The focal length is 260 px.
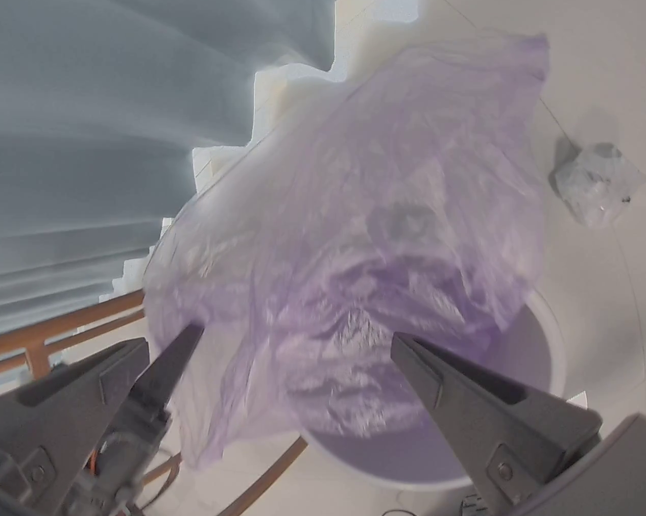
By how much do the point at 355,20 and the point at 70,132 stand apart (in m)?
0.474

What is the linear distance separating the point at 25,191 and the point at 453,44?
631mm

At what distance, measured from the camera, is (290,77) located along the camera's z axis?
1.294ft

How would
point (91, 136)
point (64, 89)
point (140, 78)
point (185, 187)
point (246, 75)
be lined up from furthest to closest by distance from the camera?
1. point (185, 187)
2. point (246, 75)
3. point (91, 136)
4. point (140, 78)
5. point (64, 89)

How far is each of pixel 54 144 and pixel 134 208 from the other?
0.170 meters

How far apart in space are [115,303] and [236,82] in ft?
1.336

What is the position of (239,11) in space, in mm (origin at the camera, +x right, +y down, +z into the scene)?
(-81, -270, 206)

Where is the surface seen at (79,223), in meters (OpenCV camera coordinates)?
(-0.354, -0.038, 0.287)

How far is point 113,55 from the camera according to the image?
0.552 feet

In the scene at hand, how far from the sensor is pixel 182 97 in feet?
0.892

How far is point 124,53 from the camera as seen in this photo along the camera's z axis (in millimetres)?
178

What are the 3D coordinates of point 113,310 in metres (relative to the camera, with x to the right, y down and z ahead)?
(-0.308, 0.091, 0.324)

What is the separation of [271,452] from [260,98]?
34.35 inches

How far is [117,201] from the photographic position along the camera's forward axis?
33.7 cm

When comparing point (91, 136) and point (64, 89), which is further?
point (91, 136)

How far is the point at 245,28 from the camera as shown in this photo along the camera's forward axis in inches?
9.74

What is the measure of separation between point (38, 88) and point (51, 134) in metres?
0.140

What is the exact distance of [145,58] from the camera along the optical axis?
0.664 feet

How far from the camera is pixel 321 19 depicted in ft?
0.846

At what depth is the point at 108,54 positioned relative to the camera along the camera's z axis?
6.43 inches

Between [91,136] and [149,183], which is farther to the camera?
[149,183]

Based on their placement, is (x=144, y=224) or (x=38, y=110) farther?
(x=144, y=224)

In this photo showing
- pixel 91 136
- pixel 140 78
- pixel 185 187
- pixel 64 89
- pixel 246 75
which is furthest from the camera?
pixel 185 187
